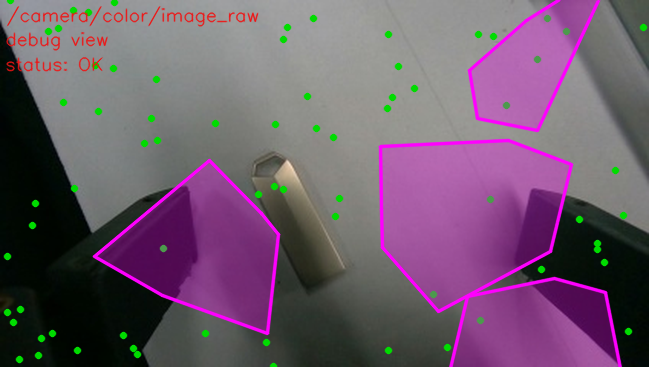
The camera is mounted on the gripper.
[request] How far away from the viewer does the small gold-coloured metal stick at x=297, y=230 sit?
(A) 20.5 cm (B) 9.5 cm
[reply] (B) 9.5 cm
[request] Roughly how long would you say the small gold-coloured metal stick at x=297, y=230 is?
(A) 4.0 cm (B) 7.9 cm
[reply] (A) 4.0 cm
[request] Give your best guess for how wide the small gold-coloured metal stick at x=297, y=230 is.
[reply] 1.3 cm.
